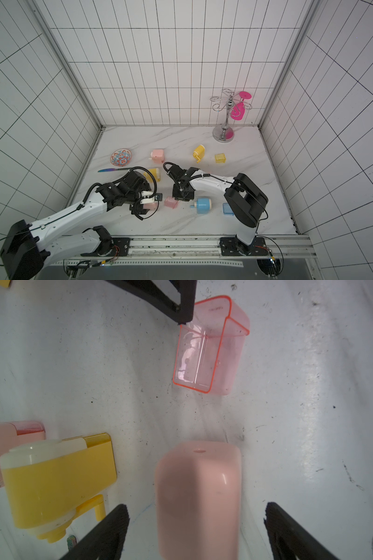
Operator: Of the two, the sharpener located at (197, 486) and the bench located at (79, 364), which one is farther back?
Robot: The bench.
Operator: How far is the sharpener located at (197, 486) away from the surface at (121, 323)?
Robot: ~18.0 centimetres.
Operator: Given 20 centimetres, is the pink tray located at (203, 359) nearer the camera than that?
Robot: Yes.
